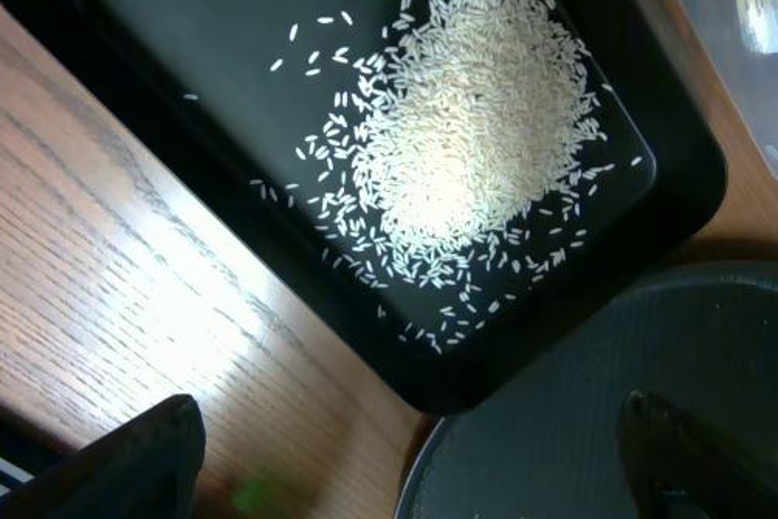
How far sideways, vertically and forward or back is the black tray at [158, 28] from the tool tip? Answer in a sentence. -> The end effector reaches the black tray at [158, 28] with its fingertips after moving 111 millimeters left, 60 millimeters up and 164 millimeters forward.
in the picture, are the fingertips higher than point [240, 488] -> Yes.
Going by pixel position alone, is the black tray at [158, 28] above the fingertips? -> Yes.
